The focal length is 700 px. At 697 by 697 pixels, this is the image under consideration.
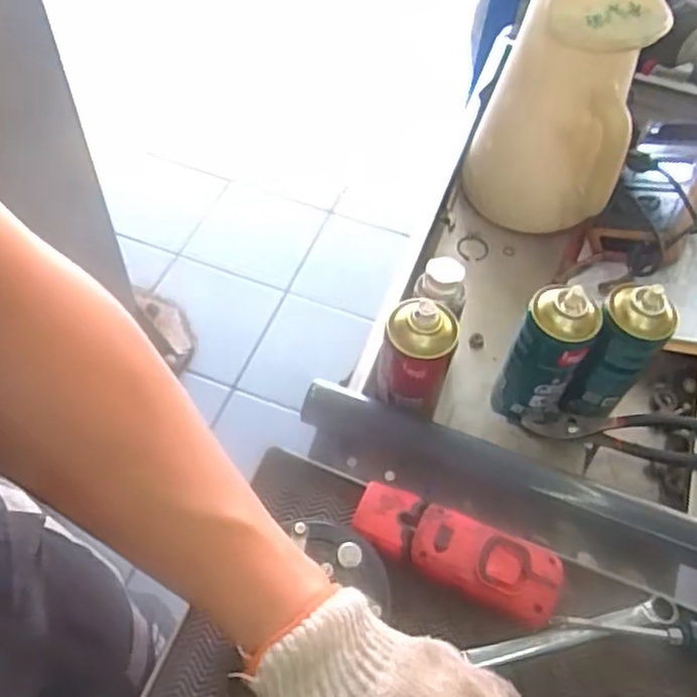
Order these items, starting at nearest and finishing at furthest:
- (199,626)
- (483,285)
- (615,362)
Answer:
(199,626)
(615,362)
(483,285)

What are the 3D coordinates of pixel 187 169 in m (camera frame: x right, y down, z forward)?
(-0.444, -0.494, 1.945)

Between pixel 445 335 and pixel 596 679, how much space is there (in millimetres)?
282

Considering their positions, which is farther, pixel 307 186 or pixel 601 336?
pixel 307 186

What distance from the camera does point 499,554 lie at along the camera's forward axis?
535 millimetres

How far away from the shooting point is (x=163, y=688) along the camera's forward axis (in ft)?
1.629

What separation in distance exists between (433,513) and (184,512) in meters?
0.276

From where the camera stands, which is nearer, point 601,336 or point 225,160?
point 601,336

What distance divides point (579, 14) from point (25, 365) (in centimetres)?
61.7

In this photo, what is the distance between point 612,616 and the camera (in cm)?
53.1

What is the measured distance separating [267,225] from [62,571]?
1.546 m

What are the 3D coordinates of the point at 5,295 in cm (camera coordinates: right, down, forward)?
(-14.4, -2.2, 29.6)

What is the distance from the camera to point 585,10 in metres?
0.683

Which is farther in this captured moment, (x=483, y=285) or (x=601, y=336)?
(x=483, y=285)

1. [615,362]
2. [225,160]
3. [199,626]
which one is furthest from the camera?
[225,160]

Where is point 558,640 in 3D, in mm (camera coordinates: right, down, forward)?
(157, 218, 528)

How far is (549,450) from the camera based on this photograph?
68.2 centimetres

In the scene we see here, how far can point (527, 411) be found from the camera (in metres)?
0.702

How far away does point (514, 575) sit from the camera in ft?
1.732

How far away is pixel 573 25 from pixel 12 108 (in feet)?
2.386

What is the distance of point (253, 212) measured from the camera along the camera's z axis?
6.496 feet

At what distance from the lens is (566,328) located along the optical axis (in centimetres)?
60.9

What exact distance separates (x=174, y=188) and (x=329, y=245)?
45.7 cm
